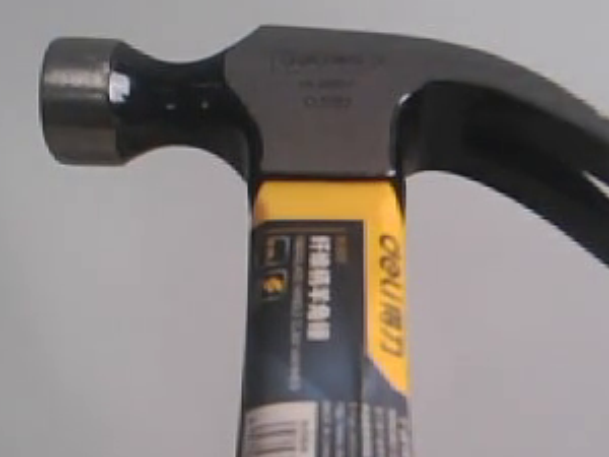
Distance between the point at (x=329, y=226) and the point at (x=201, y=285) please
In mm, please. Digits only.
497
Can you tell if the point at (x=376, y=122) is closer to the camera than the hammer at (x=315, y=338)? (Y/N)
N
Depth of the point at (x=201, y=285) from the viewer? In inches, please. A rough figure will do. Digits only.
24
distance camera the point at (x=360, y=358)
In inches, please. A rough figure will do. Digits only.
5
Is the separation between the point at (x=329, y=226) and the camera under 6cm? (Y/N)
N
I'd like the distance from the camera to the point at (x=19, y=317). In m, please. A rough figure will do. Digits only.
0.69
